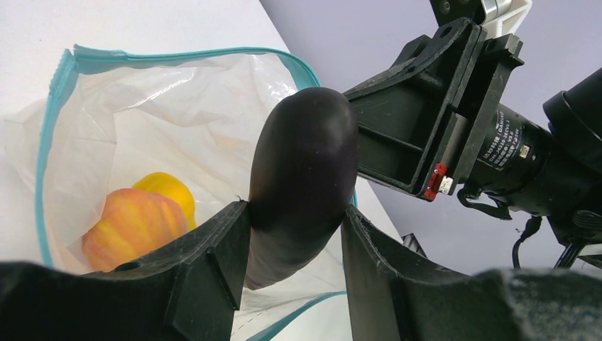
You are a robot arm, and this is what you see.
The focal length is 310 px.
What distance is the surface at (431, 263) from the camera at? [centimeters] Somewhere near 7.7 cm.
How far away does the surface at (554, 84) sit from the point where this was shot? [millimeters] Approximately 560 mm.
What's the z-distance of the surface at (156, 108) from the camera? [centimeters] Depth: 41.1 cm.
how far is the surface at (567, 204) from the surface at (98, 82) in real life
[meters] Best guess: 0.476 m.
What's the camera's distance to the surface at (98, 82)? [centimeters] 36.9 cm or so.
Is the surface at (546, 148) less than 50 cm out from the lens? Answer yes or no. yes
